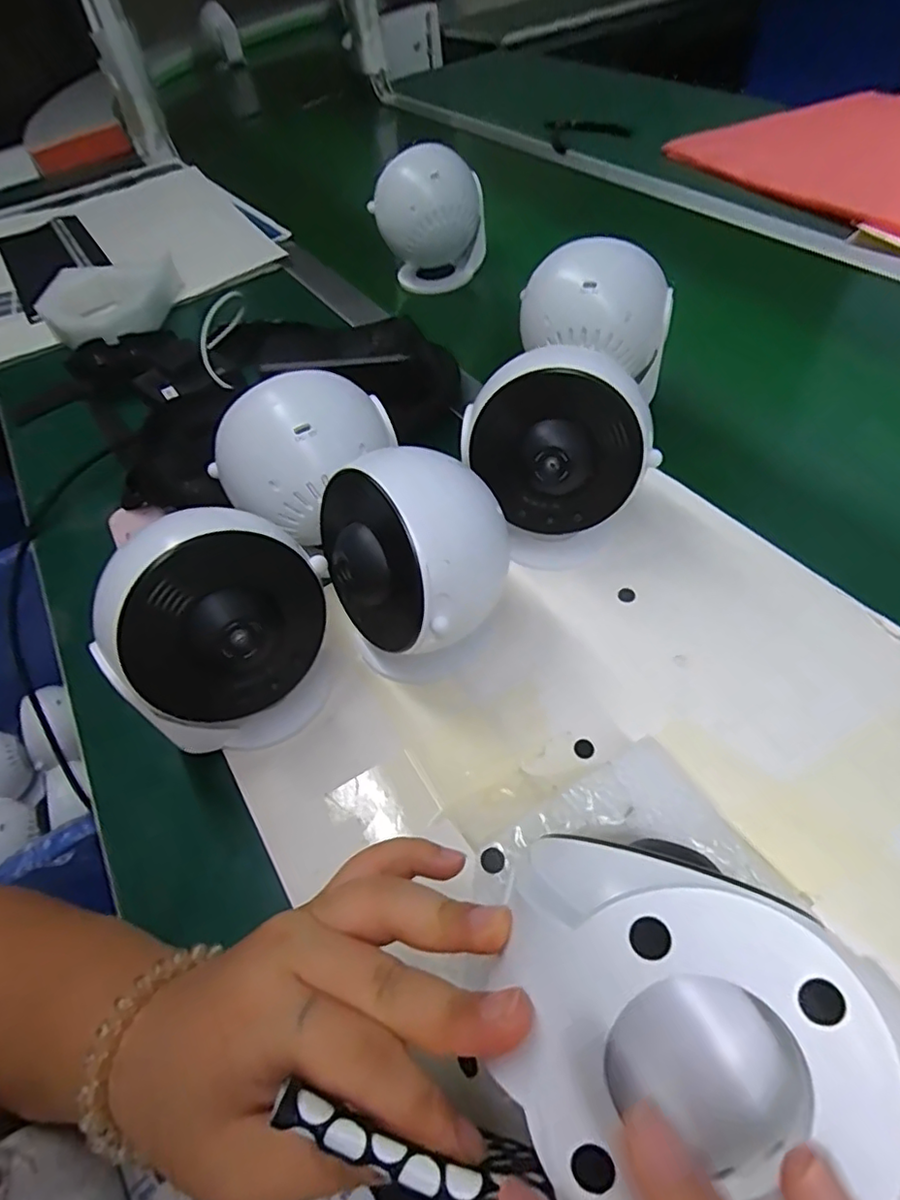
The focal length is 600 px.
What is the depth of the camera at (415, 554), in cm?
32.3
